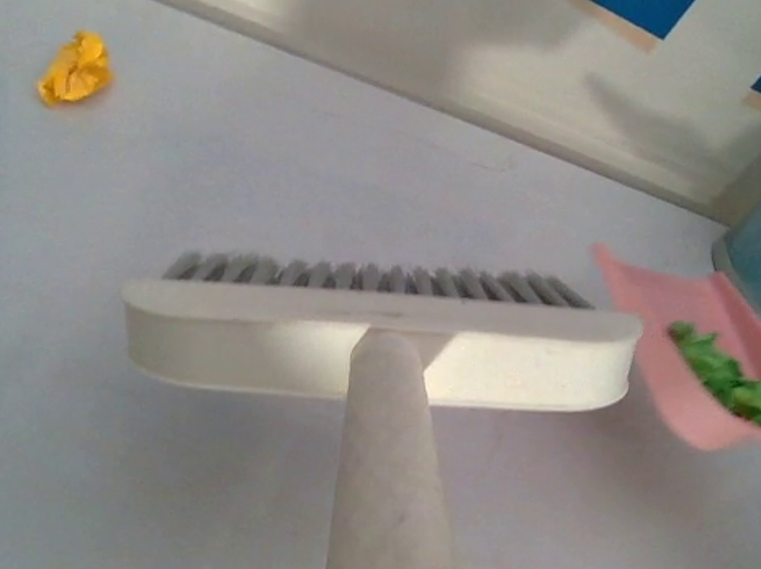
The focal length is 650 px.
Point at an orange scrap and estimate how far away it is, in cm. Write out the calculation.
Pixel: (74, 67)
Opposite edges: (45, 104), (103, 46)
Size in pixels = √((103 − 45)² + (104 − 46)²) = 82 px
Real size ≈ 5.0 cm
Distance from the camera = focal length × real size ÷ size in pixels = 650 × 5.0 ÷ 82 = 39.6 cm
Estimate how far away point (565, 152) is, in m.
0.680
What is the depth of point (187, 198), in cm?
37.9
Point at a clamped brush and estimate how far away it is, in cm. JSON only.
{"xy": [382, 332], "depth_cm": 17.3}
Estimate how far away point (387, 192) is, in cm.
47.7
